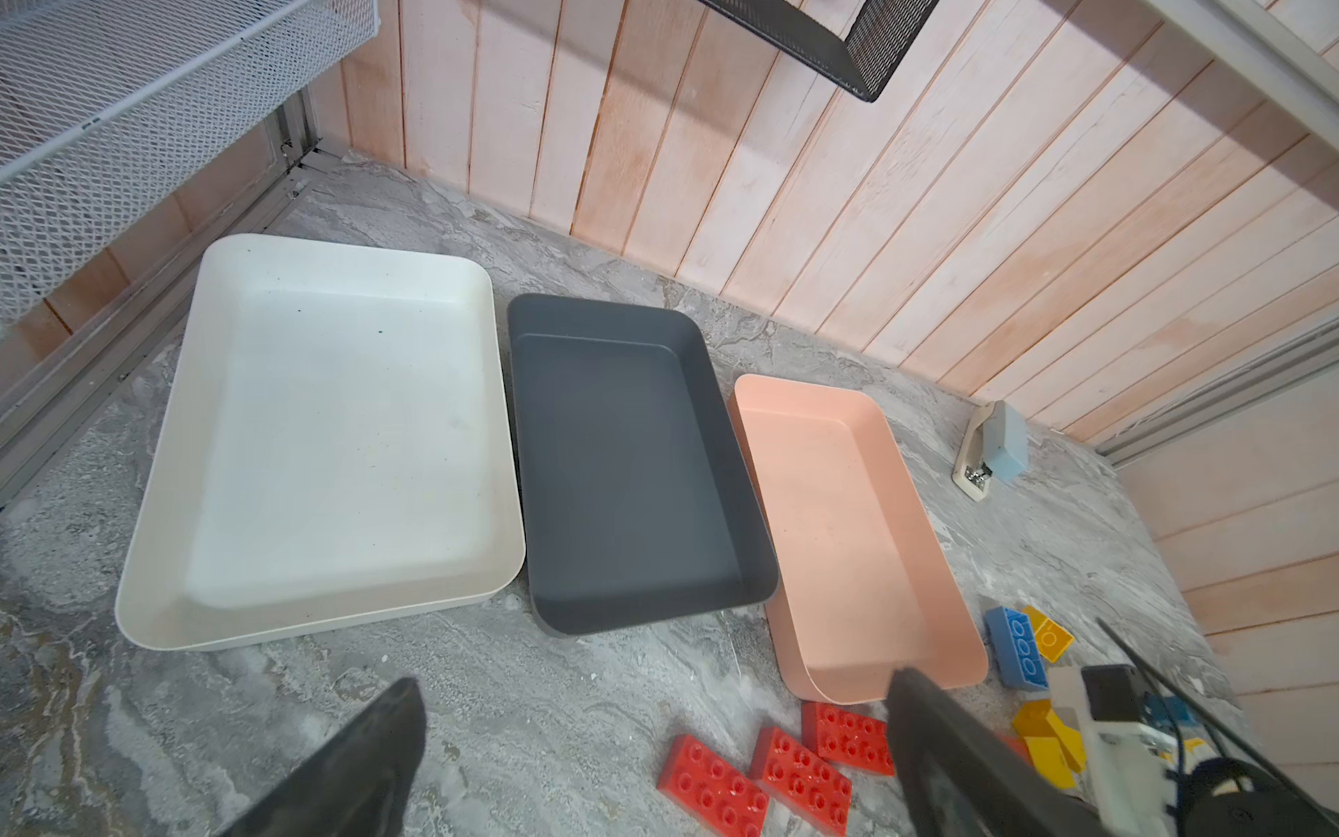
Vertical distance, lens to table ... 334mm
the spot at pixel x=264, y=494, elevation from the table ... 0mm
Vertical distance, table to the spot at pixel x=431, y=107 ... 51mm
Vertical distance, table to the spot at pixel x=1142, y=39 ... 341mm
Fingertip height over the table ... 234mm
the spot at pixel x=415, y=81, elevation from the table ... 68mm
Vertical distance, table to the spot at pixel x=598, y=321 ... 23mm
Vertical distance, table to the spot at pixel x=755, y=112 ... 170mm
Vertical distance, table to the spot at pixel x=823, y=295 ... 31mm
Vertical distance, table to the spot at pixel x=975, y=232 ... 165mm
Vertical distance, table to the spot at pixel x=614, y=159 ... 77mm
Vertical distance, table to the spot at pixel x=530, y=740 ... 0mm
